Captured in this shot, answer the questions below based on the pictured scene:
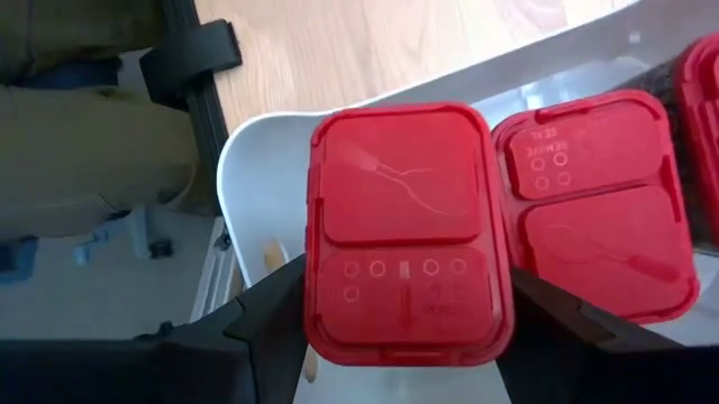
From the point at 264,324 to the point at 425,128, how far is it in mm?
56

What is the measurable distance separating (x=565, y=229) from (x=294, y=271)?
74 millimetres

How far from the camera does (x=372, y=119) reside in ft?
0.29

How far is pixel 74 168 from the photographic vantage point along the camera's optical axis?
0.47 metres

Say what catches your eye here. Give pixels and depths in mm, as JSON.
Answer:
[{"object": "red squarish tin", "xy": [404, 225], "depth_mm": 78}, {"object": "white bin", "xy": [253, 168], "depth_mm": 130}]

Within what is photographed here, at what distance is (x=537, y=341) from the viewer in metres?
0.07

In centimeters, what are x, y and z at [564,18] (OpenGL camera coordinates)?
(10.0, 9.2, -17.8)

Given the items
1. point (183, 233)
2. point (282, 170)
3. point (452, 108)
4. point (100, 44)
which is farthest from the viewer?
point (183, 233)

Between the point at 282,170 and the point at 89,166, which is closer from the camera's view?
the point at 282,170

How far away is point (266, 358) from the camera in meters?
0.07

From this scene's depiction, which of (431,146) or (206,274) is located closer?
(431,146)

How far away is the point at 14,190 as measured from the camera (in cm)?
46.0

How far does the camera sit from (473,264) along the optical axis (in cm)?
7.5

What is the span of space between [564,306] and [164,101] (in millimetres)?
233

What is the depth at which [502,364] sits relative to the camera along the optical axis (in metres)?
0.09

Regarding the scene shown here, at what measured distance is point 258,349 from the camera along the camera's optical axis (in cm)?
6.1

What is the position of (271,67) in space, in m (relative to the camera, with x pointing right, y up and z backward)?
(-0.051, 0.076, -0.202)

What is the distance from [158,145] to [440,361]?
0.53 m
